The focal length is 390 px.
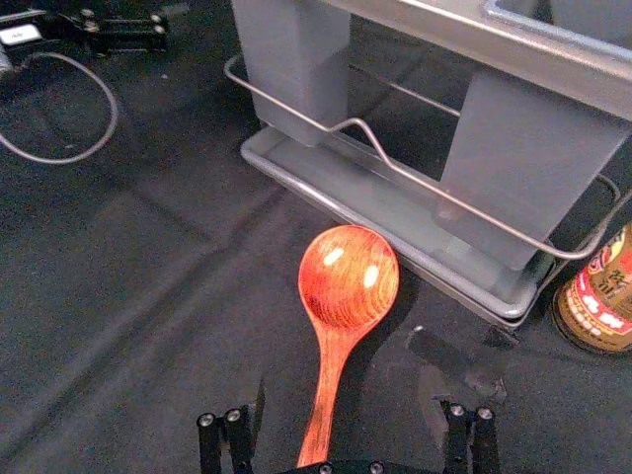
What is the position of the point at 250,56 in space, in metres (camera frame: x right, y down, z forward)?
(-0.041, -0.113, 0.242)

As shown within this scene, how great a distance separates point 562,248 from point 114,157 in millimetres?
360

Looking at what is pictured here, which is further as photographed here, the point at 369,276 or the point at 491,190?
the point at 369,276

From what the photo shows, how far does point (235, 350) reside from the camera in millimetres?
238

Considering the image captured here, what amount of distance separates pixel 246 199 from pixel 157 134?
11.7cm

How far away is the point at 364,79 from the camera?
38.0 centimetres

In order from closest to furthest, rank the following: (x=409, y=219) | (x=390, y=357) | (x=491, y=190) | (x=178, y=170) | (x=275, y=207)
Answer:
(x=491, y=190) < (x=390, y=357) < (x=409, y=219) < (x=275, y=207) < (x=178, y=170)

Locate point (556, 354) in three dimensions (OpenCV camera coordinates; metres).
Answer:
(0.142, 0.068, 0.226)

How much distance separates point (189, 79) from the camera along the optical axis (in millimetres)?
392

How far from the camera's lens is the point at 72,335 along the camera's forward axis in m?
0.248

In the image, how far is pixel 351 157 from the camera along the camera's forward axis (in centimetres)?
31.1

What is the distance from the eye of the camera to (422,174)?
0.290m

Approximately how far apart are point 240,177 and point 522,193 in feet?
0.693

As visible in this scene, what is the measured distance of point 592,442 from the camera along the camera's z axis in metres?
0.202

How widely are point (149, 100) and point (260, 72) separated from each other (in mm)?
182

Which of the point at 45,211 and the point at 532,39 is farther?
the point at 45,211

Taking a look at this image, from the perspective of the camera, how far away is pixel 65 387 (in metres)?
0.230

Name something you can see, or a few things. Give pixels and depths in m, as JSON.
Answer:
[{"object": "spoon", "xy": [347, 276], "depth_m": 0.246}]
